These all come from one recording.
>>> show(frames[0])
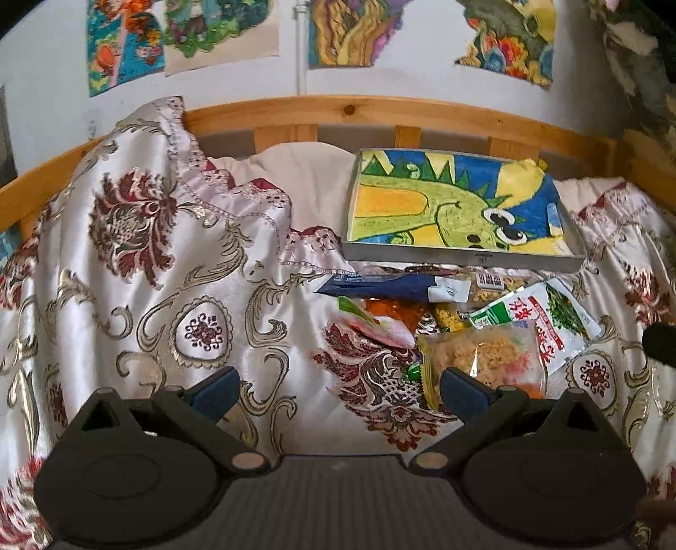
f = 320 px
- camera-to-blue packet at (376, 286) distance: 13 inches
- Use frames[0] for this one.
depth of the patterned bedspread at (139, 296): 11 inches
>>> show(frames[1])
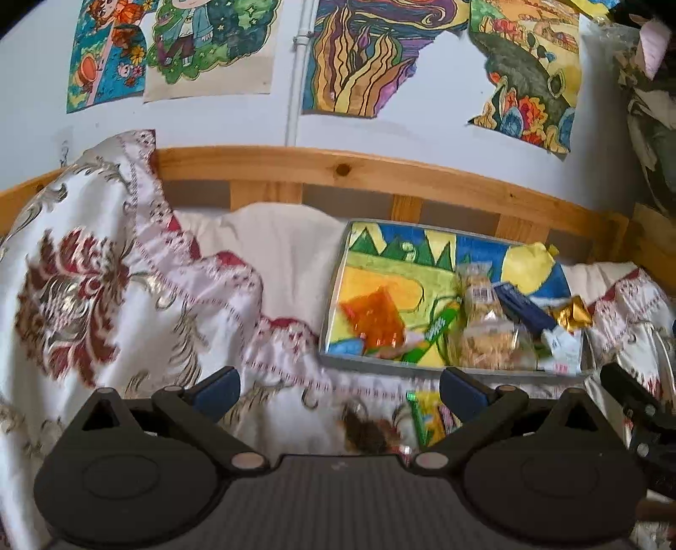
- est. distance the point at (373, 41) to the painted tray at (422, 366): 19 inches
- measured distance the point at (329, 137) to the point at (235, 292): 12 inches
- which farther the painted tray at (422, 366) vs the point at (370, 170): the point at (370, 170)
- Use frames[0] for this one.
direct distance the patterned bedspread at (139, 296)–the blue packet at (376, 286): 10 inches
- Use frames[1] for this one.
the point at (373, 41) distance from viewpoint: 15 inches
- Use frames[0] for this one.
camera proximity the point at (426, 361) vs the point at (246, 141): the point at (426, 361)
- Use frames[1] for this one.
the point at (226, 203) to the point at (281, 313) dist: 9 inches
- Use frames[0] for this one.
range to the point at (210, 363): 9 inches
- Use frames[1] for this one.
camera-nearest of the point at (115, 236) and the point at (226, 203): the point at (115, 236)
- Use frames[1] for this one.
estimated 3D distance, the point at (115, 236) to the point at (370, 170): 14 inches
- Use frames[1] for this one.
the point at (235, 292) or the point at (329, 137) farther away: the point at (329, 137)
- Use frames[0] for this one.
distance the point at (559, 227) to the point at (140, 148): 25 inches
